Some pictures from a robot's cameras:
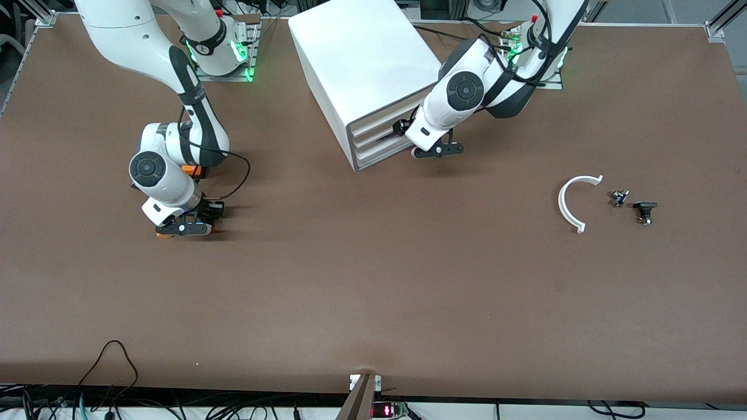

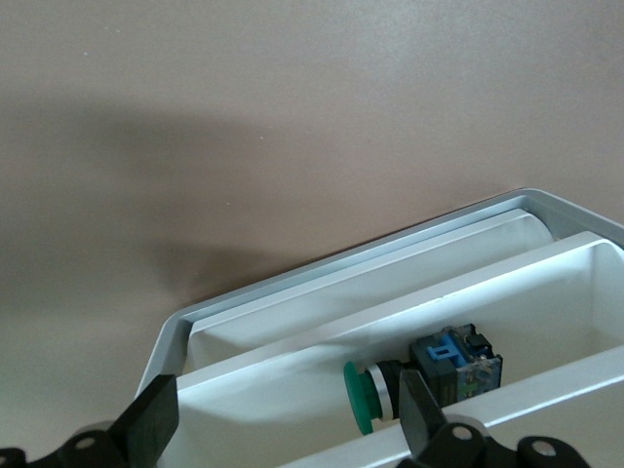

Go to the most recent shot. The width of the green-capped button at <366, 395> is 1.4 centimetres.
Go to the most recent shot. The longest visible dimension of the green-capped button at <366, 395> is 3.2 centimetres.
